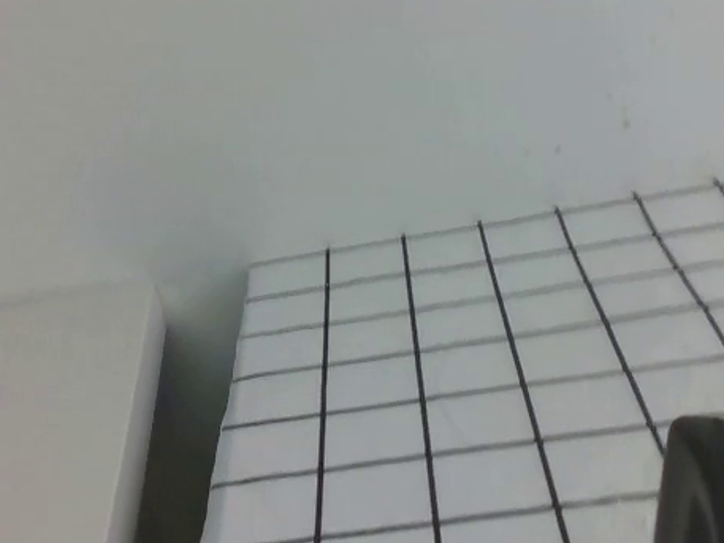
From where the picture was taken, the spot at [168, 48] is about 54.3 cm away.
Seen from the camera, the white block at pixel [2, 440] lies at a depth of 49.8 cm.
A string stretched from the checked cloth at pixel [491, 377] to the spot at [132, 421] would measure 18.7 cm.
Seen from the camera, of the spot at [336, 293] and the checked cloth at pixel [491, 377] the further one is the spot at [336, 293].
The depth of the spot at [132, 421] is 50.0 cm.
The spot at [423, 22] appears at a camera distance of 54.3 cm.
